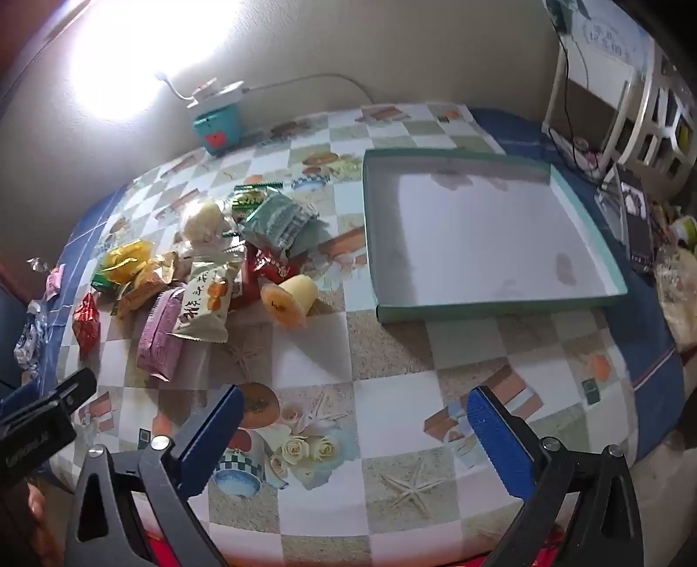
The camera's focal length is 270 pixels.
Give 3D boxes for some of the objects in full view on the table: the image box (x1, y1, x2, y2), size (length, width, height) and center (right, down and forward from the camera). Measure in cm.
- shallow white box: [363, 148, 627, 322]; [35.0, 24.6, 3.2]; [19.3, -7.9, 26.5] cm

